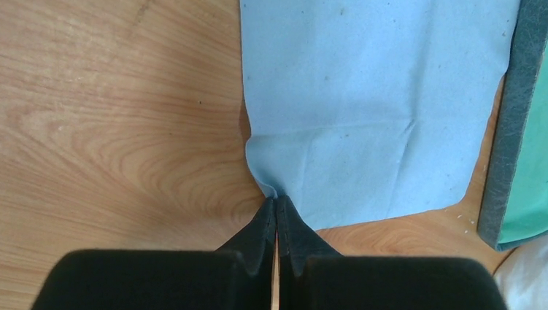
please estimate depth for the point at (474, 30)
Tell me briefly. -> The point at (474, 30) appears at a camera distance of 0.147 m.
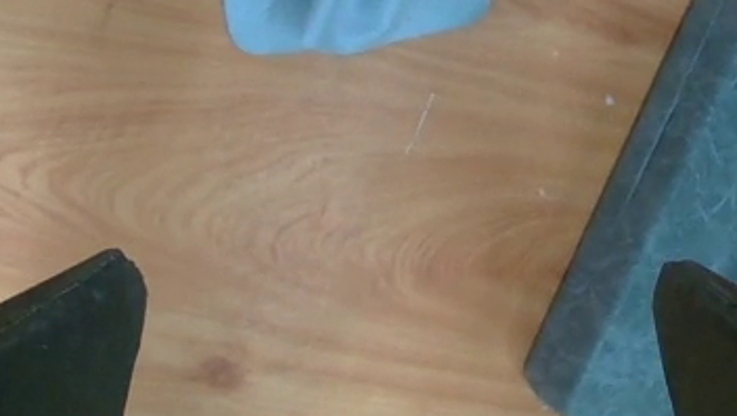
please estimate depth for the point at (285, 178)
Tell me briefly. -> The point at (285, 178) appears at a camera distance of 0.287 m.
